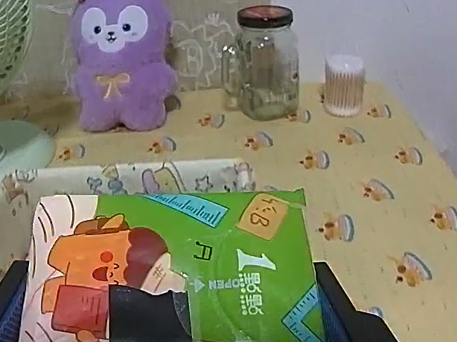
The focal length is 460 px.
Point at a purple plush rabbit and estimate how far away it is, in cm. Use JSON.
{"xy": [126, 80], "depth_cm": 57.9}
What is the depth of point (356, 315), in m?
0.088
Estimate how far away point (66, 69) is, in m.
0.689
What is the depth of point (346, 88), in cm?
57.2
